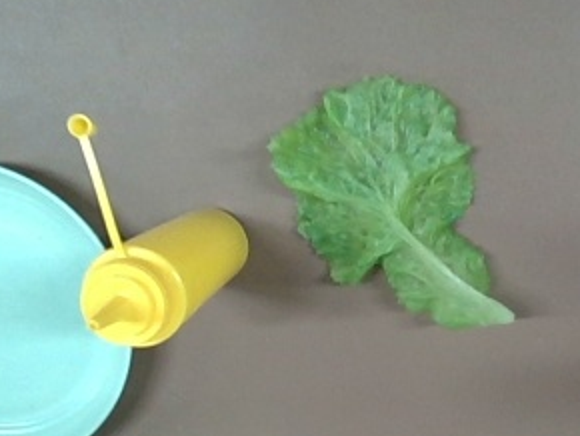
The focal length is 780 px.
> Where along the depth axis is the surface at x=415, y=319, counting from the camera? No need to be exact.
around 49 centimetres
> What is the distance between the surface at x=433, y=85 and the surface at x=415, y=319, measured point to point? No need to be exact.
around 15 centimetres
> I'd like the distance from the camera to the surface at x=433, y=85. No need to be exact.
around 47 centimetres
> Give the depth of the surface at x=93, y=19 relative to the camera. No need to be exact.
around 50 centimetres
